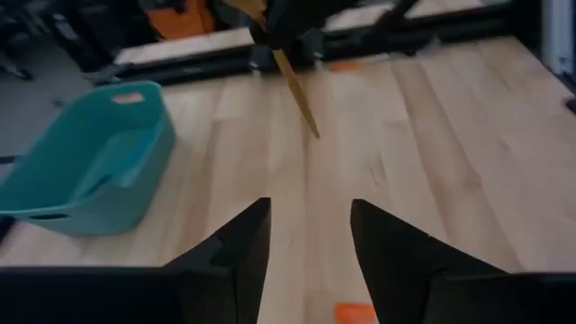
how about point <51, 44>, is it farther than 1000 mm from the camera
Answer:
yep
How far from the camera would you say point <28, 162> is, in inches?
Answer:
13.4 in
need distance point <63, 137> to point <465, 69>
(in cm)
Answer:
56.6 cm
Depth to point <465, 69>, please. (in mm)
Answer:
416 mm
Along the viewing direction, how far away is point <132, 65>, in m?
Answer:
0.576 m
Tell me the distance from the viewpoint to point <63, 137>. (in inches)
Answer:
15.1 in
